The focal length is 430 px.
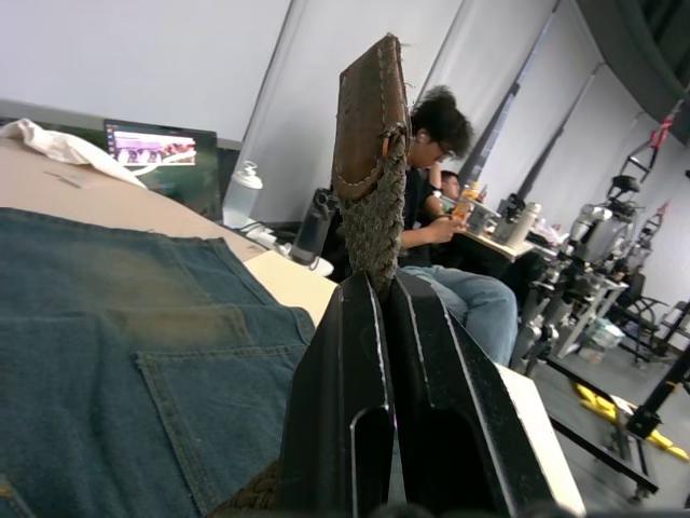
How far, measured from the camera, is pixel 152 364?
28.8 centimetres

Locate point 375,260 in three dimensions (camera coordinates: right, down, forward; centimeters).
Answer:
(0.7, 0.0, 9.5)

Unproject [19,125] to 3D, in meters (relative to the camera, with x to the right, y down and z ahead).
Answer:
(-0.421, -0.172, 0.544)

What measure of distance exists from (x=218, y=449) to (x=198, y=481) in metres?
0.03

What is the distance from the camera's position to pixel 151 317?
1.099 ft

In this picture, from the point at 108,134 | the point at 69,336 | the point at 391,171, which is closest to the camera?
the point at 391,171

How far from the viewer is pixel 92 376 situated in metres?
0.26

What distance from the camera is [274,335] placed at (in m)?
0.39

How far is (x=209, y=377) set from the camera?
0.30m

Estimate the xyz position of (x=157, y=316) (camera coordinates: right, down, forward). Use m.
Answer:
(-0.150, 0.047, 0.340)

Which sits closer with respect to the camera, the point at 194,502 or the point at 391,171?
the point at 391,171

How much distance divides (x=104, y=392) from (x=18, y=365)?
0.05 metres

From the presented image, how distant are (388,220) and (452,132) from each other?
139.1cm

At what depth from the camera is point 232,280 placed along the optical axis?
1.511 ft

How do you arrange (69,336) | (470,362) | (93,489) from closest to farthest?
1. (470,362)
2. (93,489)
3. (69,336)

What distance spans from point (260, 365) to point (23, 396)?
0.16 m

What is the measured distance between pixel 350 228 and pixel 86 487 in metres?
0.19

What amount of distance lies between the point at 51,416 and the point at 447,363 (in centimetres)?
23.9

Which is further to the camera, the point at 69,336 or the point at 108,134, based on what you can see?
the point at 108,134

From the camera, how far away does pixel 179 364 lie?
0.30 meters

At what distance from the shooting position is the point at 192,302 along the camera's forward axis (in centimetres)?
38.4

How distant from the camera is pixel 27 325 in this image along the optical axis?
26.3 cm

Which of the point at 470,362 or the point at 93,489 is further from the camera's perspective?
the point at 93,489
